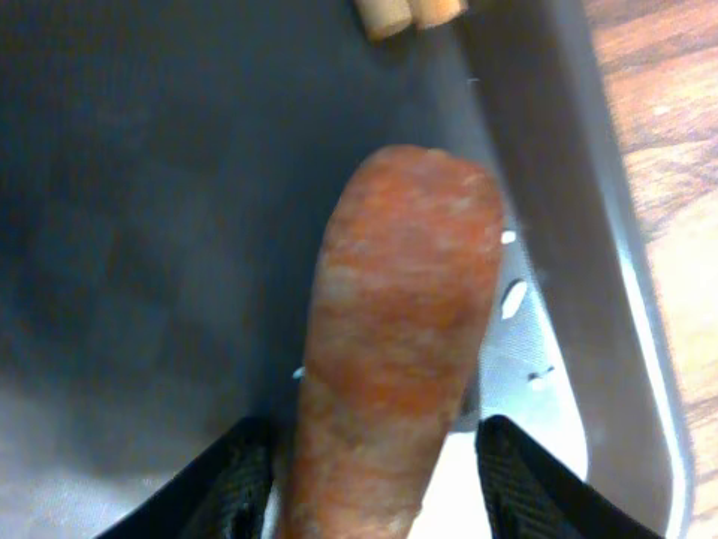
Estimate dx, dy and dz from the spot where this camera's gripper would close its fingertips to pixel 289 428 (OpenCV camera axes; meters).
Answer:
(-0.015, -0.003, 0.001)

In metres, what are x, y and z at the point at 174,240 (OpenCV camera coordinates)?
(-0.032, -0.005, 0.084)

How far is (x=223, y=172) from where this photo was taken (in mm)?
82

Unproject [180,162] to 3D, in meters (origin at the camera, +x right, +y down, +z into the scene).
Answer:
(-0.030, -0.018, 0.081)

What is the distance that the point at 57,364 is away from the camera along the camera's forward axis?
8.8cm

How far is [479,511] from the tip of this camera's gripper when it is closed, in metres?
0.034

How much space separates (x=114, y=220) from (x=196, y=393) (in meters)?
0.035

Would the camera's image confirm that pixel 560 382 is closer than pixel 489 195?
No

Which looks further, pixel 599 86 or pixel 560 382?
pixel 560 382

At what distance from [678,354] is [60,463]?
0.130 m

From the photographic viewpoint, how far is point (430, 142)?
3.34 inches

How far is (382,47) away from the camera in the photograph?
8.0 cm

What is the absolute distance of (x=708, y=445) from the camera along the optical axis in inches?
4.45

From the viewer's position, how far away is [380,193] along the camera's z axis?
6.5cm

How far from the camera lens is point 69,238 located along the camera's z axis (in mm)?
82

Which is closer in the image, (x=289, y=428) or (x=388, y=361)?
(x=388, y=361)

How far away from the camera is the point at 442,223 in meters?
0.063

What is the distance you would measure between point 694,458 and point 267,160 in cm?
11.9

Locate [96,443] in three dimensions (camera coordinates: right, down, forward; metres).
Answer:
(-0.050, 0.033, 0.092)

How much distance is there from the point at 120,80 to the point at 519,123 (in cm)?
6.5

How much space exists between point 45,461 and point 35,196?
50 millimetres

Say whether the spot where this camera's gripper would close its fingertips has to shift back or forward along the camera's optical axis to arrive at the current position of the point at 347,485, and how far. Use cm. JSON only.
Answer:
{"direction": "back", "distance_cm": 2.3}

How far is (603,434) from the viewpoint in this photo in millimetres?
101

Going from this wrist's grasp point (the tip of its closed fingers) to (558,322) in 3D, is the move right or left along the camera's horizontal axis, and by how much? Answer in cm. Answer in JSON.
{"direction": "right", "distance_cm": 3.9}

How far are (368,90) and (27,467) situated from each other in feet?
0.307
